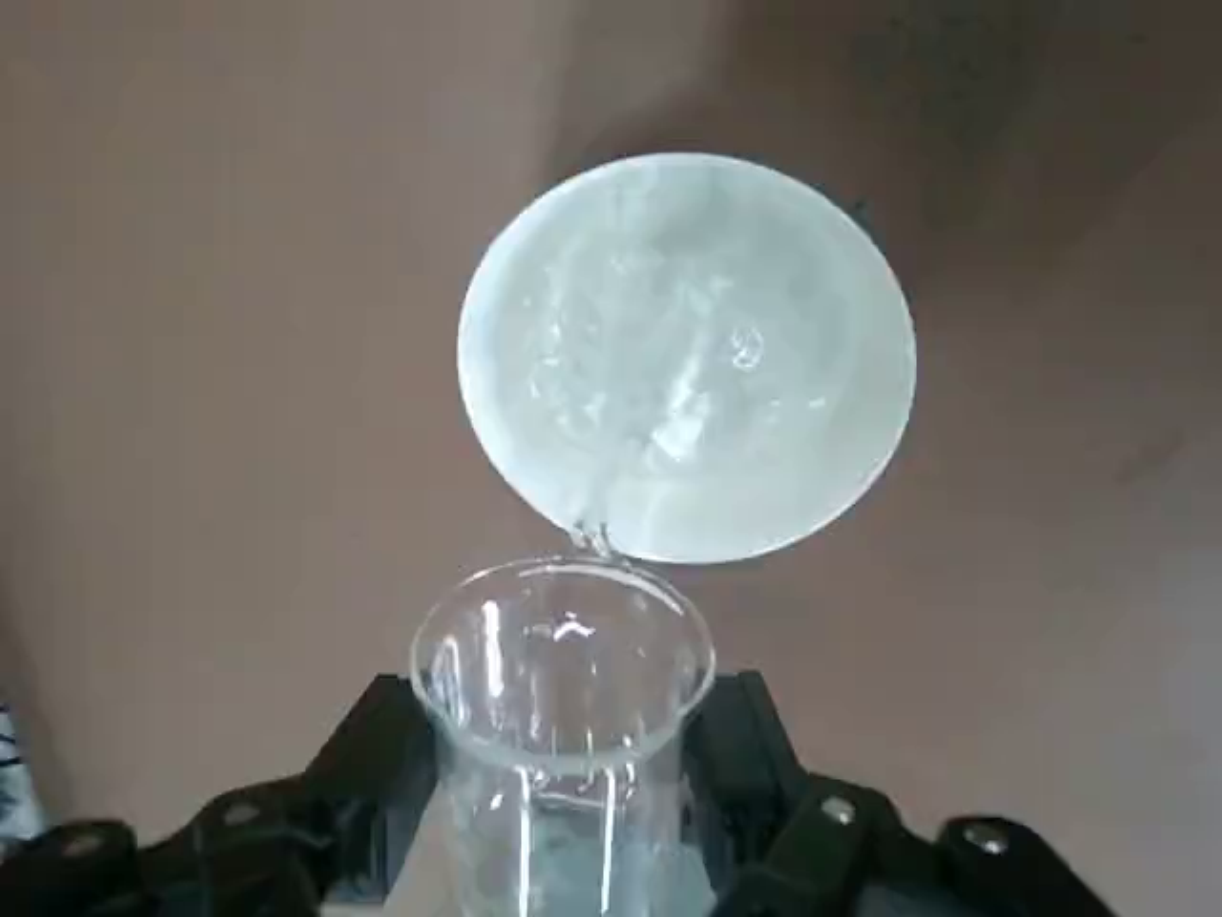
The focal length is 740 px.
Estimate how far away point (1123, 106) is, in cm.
18.1
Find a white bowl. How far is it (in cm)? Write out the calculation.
Pixel: (690, 348)
Edges: (459, 358), (913, 358)
Apparent size = 913 - 459 = 454 px
Actual size ≈ 11.6 cm
Depth = focal length × actual size / apparent size = 740 × 11.6 / 454 = 18.9 cm
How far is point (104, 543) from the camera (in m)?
0.331
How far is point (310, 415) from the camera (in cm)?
27.2
